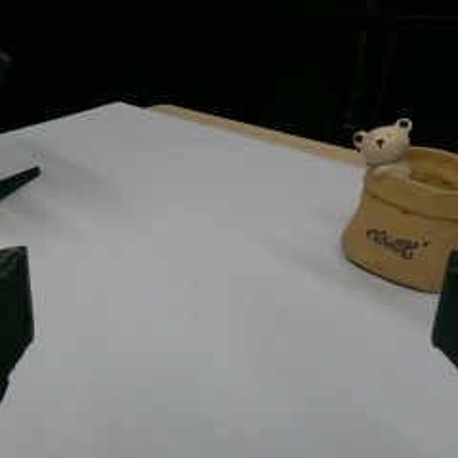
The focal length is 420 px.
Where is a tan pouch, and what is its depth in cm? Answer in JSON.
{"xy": [416, 220], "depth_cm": 25.6}
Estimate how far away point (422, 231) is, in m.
0.26
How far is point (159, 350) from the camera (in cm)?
24.3
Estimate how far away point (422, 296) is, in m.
0.27
